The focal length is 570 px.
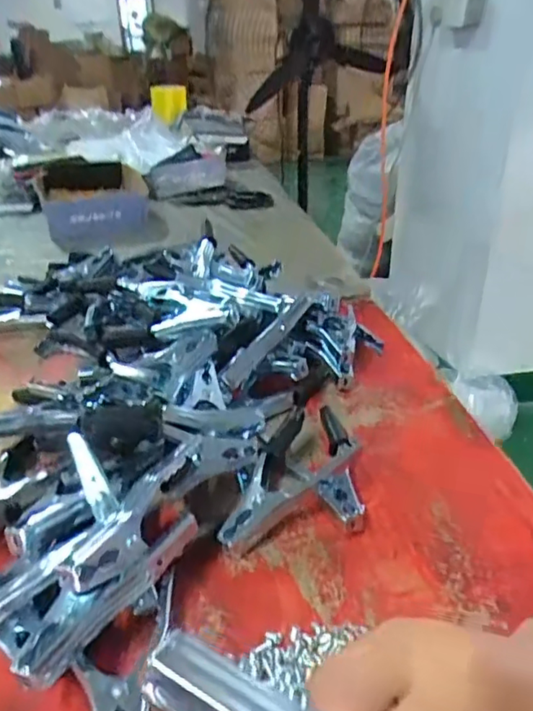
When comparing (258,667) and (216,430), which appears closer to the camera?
(258,667)

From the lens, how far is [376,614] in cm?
38.7

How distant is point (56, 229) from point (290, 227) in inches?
18.18

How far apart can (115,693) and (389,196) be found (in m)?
2.569

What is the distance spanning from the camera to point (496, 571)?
0.420m

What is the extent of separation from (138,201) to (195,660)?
1070mm

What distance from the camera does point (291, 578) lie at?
0.411 m

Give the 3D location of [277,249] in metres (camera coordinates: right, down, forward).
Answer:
(0.021, -0.205, 1.102)

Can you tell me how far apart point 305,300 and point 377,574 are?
31.0 centimetres

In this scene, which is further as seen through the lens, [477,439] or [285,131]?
[285,131]

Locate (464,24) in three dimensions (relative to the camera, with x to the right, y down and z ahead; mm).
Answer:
(536, -897, 1557)

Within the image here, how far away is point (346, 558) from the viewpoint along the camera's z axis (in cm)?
42.9

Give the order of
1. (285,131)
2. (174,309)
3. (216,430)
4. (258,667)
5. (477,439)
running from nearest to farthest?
(258,667), (216,430), (477,439), (174,309), (285,131)

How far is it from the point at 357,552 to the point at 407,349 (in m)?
0.328

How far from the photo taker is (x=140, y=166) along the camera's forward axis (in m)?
1.440

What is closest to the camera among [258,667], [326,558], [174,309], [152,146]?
[258,667]

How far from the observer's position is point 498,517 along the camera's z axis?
1.521 ft

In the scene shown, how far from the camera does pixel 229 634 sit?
37.6 centimetres

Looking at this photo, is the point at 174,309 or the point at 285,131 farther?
the point at 285,131

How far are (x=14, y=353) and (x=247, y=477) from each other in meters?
0.400

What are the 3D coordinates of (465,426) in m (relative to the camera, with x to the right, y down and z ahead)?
(0.202, 0.072, 0.574)

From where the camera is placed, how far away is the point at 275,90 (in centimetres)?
205.1

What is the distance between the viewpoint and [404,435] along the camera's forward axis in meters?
0.561
